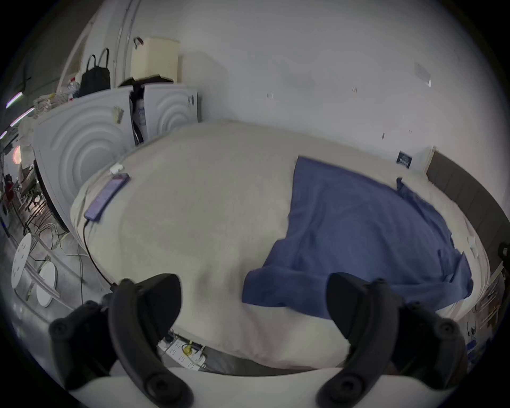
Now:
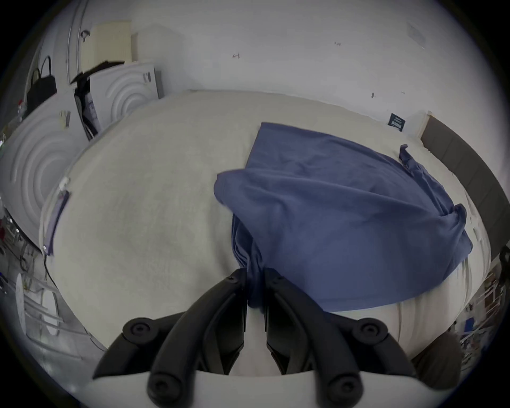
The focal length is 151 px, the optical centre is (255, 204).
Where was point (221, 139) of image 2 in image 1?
[271, 166]
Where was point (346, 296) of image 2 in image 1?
[356, 256]
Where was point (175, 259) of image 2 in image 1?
[256, 227]
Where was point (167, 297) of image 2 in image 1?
[252, 248]
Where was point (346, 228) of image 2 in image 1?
[353, 222]
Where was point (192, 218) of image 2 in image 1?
[264, 208]
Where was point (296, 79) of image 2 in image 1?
[319, 120]
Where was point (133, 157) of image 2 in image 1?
[201, 166]
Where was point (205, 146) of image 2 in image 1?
[261, 168]
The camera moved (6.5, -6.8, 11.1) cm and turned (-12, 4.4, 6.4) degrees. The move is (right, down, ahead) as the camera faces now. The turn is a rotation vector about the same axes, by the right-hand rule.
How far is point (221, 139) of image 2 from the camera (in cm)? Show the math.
Same point in image 1: (271, 166)
Lens distortion: too large to triangulate
Depth: about 27.6 cm
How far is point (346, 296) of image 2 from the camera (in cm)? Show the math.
Same point in image 1: (356, 256)
Lens distortion: too large to triangulate
Depth: about 11.2 cm
